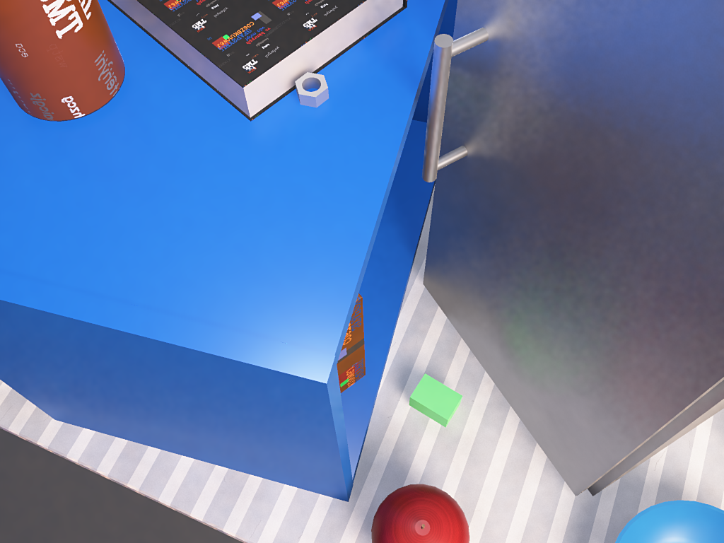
Could you estimate how far the block near x=435, y=400 is from the camera? Answer: roughly 680 mm
What distance separates the nut near x=310, y=83 from the block near x=435, y=400? Answer: roughly 341 mm
Give me the depth of the nut near x=310, y=83. Answer: roughly 469 mm
